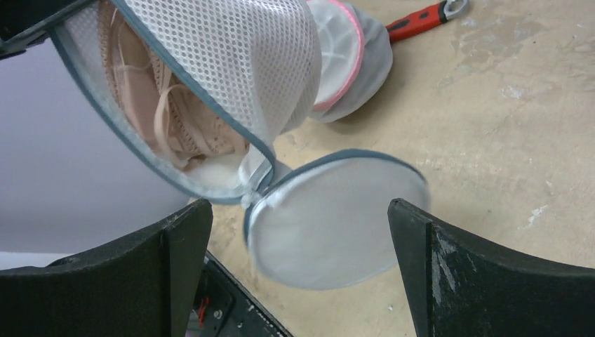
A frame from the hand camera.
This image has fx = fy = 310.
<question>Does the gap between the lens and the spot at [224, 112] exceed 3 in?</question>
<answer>yes</answer>
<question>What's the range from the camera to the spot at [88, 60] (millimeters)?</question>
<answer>214 mm</answer>
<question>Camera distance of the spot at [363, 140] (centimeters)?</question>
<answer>44 cm</answer>
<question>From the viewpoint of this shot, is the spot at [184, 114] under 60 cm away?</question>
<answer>yes</answer>
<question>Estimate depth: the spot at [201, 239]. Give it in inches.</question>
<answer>5 in</answer>
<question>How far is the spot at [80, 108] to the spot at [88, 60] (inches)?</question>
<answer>20 in</answer>
